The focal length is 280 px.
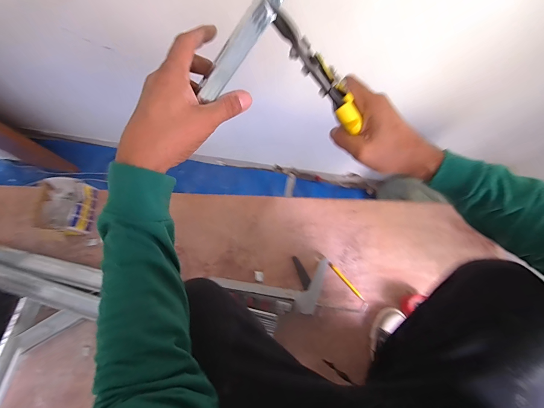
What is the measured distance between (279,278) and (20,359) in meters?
0.67

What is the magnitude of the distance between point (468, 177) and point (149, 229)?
1.202 ft

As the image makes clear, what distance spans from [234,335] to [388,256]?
515mm

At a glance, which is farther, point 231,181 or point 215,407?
point 231,181

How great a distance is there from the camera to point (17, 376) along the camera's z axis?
71.0 centimetres

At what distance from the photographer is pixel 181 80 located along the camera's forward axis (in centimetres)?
28.2

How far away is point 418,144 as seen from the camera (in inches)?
14.06

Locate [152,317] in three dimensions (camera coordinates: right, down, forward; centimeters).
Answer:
(-11.9, 11.3, 28.4)

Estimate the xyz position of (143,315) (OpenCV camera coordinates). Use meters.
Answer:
(-0.126, 0.109, 0.278)

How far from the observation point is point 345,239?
0.78 m

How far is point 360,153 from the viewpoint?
355 millimetres

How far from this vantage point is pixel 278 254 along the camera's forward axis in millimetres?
764

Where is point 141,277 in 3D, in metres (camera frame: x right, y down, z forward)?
(-0.130, 0.073, 0.282)

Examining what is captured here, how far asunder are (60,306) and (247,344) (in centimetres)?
59.0

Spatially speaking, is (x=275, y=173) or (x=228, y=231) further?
(x=275, y=173)

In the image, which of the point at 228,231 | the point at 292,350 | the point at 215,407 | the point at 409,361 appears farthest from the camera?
the point at 228,231

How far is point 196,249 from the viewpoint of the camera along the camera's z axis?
777mm

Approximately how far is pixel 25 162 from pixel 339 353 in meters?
1.82

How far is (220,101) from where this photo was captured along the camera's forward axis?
30.4cm

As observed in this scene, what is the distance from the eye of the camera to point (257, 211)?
798 millimetres

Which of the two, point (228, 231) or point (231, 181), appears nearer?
point (228, 231)

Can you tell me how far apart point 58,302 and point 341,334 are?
71.8 centimetres

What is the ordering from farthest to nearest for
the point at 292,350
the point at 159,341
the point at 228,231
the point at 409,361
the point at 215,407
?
the point at 228,231 → the point at 292,350 → the point at 409,361 → the point at 215,407 → the point at 159,341
